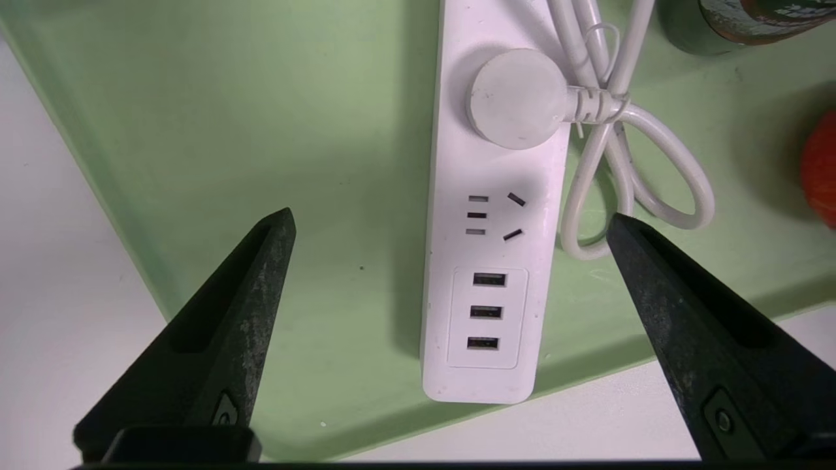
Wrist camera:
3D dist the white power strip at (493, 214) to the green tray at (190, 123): 132 mm
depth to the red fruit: 161 mm
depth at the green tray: 177 mm
